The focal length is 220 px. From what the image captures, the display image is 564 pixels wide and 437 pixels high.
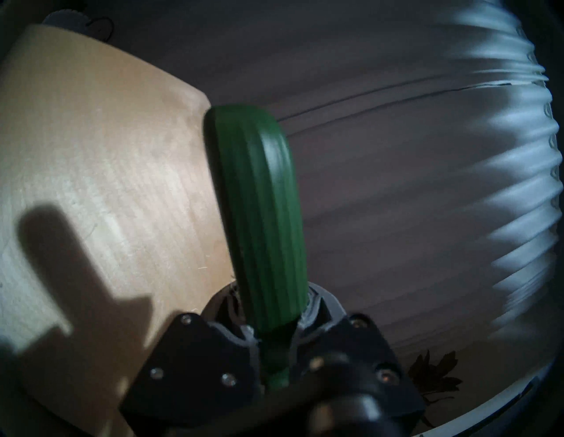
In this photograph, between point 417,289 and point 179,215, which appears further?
point 417,289

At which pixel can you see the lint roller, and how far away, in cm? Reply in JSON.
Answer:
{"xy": [262, 212], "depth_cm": 6.7}

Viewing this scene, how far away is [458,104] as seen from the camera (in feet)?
2.923

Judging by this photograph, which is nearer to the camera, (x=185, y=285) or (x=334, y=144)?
(x=185, y=285)

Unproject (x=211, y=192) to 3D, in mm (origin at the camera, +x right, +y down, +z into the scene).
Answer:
(-91, -33, 287)

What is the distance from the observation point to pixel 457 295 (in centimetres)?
120.1

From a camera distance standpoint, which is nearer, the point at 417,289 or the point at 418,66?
the point at 418,66

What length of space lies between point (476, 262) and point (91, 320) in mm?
1722

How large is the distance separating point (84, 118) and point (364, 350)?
0.196 metres

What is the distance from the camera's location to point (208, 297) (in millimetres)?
208

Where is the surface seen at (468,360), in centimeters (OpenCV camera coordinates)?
(146.7, 110.0, 126.2)

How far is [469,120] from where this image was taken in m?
0.915

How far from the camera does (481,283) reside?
118.3 cm

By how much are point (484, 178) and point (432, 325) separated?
3.239ft

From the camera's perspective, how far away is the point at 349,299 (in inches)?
48.36

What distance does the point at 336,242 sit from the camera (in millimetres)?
1135

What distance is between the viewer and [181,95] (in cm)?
27.3

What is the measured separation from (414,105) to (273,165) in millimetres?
1174
